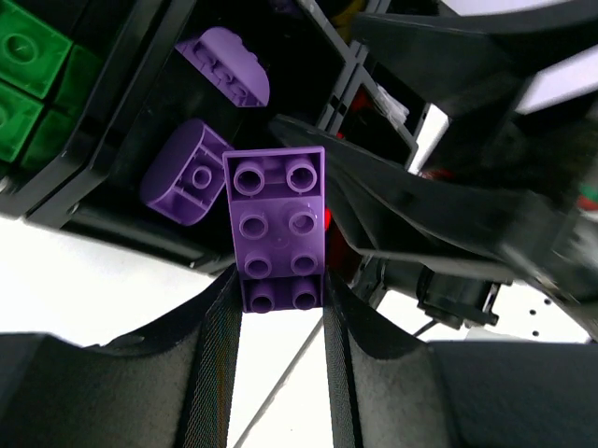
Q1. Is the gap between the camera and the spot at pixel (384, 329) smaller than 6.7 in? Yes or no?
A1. Yes

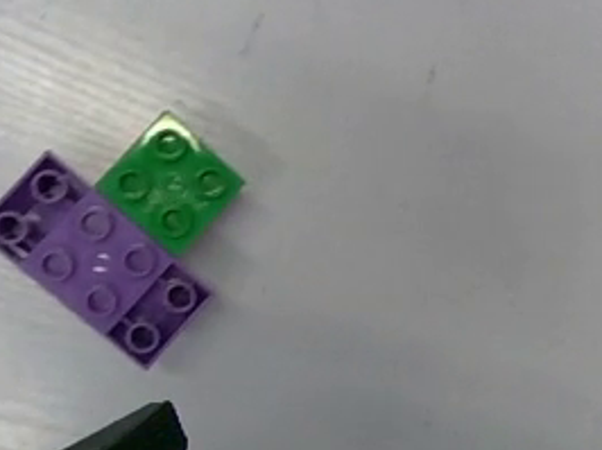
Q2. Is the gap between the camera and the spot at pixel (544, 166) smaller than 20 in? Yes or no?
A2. Yes

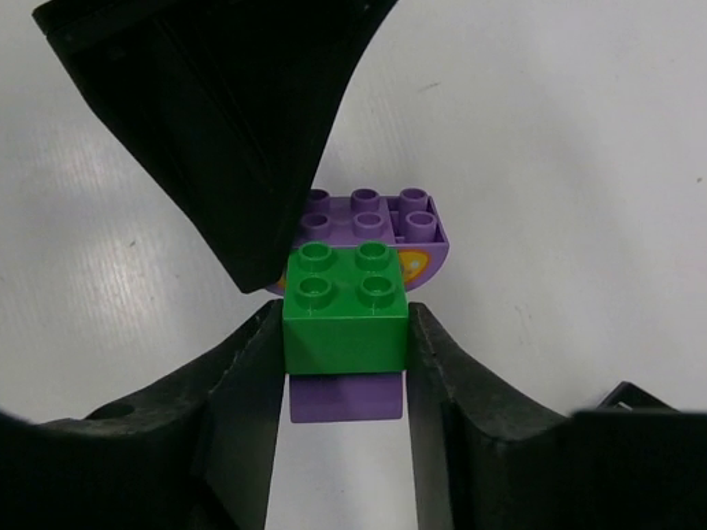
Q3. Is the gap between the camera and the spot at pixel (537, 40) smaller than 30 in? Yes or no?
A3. Yes

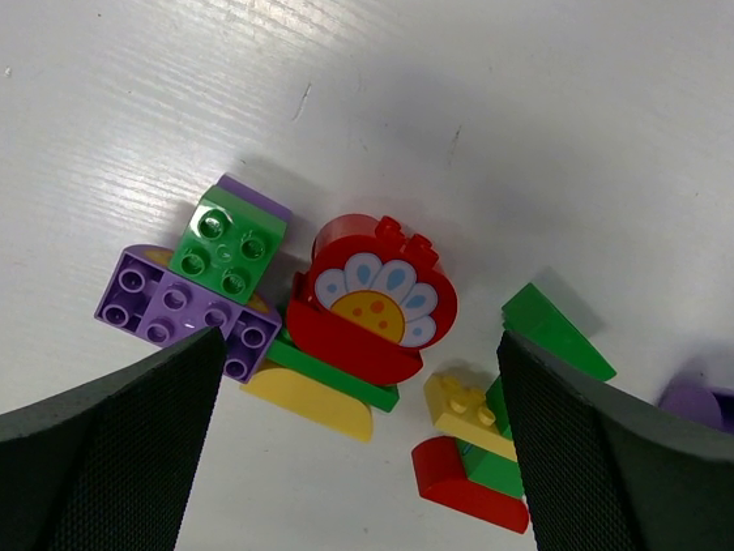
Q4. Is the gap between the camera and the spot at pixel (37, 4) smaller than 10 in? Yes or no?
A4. Yes

